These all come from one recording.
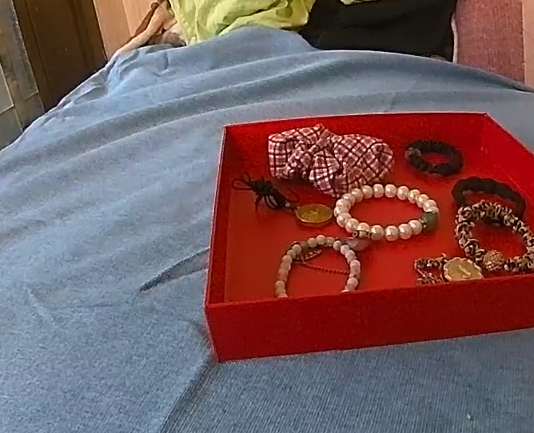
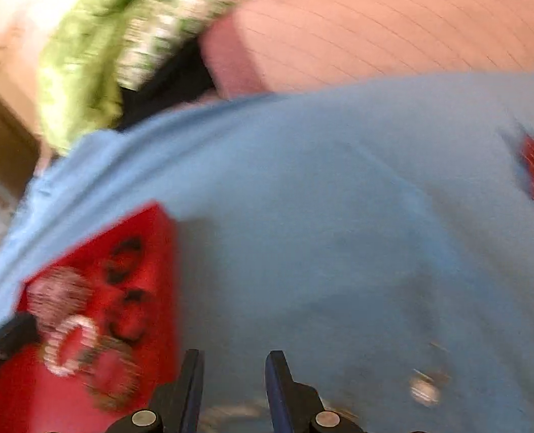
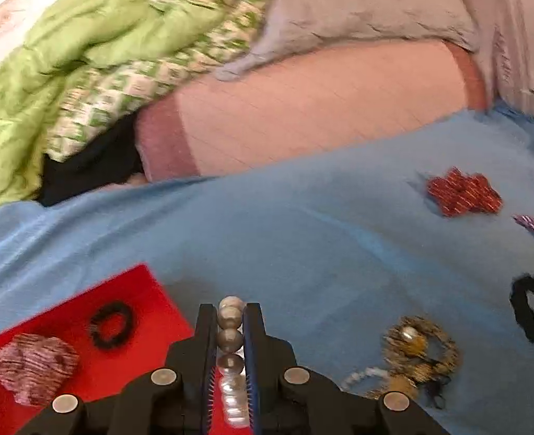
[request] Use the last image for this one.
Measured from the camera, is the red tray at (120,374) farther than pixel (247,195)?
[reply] No.
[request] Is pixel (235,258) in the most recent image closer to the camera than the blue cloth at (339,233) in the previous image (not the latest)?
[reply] No.
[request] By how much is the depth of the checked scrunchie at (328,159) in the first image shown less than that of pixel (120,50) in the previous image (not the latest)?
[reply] 188 mm.
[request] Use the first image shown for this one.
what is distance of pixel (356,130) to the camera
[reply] 415 mm.
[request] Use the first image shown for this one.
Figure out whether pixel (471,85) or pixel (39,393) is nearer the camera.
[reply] Pixel (39,393).
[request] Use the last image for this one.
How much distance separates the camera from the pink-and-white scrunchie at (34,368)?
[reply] 200 mm.
